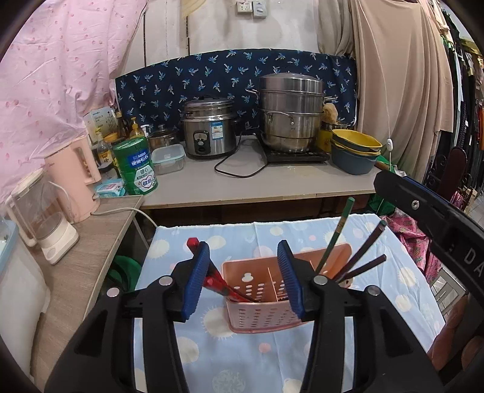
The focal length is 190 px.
<question>Could you check which is nearer to the camera, the pink perforated utensil basket at (260, 314) or the counter at (272, 184)?</question>
<answer>the pink perforated utensil basket</answer>
<question>I want to know how far the green chopstick at (337, 236) is from the counter at (272, 184). Give it in inches.</question>
<answer>17.9 inches</answer>
<question>How wide does the rice cooker at (209, 133) measure? Give it in inches.</question>
<answer>9.0 inches</answer>
